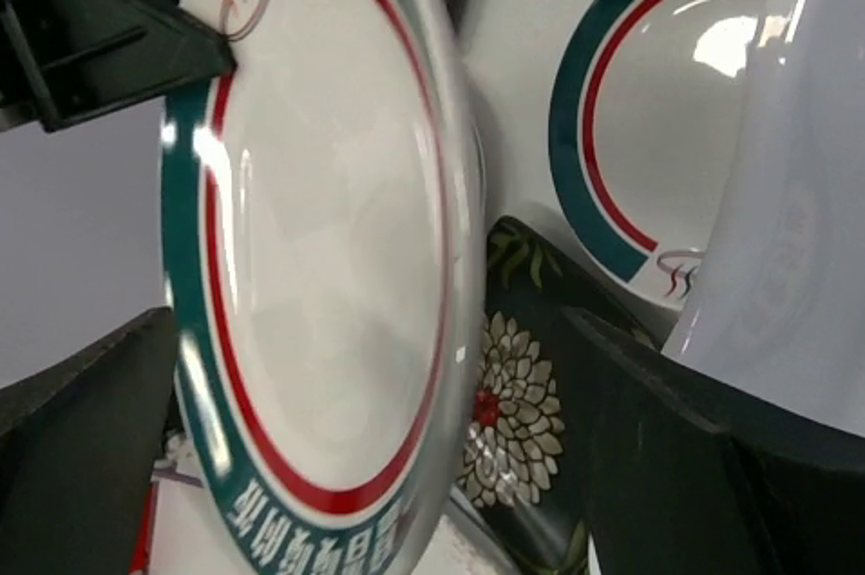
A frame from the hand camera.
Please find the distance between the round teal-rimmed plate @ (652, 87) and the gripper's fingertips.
around 32.2 cm

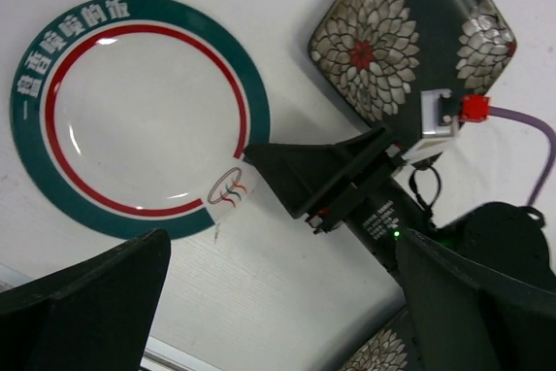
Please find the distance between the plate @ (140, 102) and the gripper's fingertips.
around 22.3 cm

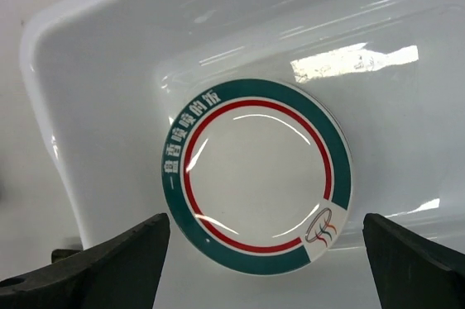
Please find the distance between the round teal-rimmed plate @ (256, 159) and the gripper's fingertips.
around 20.0 cm

